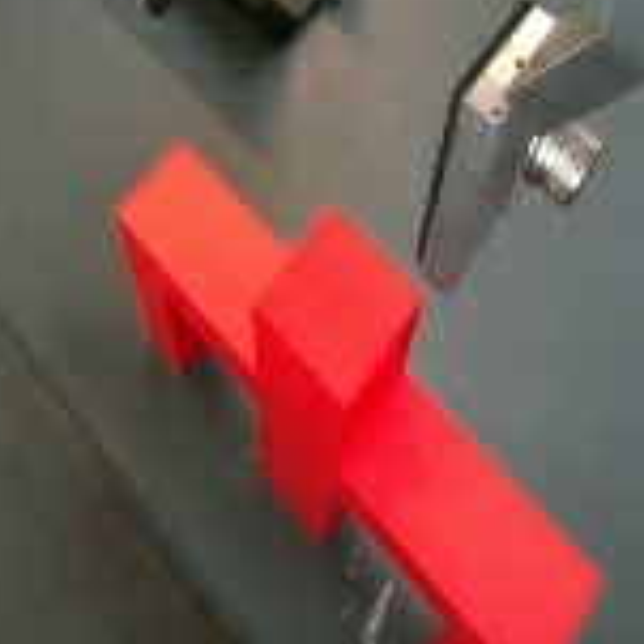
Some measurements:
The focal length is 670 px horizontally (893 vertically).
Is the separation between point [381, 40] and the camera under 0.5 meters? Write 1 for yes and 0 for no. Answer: 1
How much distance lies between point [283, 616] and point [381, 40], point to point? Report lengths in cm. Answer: about 20.9 centimeters
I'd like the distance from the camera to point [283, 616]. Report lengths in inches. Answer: about 9.3 inches
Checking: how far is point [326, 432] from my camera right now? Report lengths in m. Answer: about 0.175 meters
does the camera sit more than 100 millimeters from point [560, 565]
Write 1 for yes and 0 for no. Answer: 1
